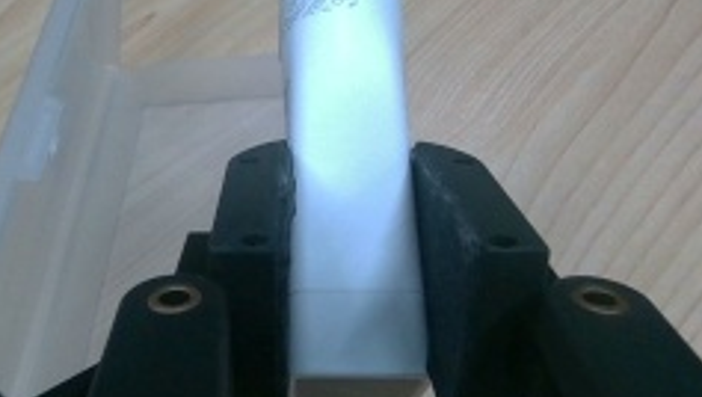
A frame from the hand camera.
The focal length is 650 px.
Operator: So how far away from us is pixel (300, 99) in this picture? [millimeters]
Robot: 111 millimeters
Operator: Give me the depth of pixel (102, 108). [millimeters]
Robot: 211 millimeters
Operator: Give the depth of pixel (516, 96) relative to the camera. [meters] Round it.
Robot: 0.22 meters
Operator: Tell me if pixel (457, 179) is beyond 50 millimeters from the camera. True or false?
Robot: true
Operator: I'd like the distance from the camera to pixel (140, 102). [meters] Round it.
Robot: 0.23 meters
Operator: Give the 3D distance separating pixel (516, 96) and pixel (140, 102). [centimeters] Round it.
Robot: 14 centimeters
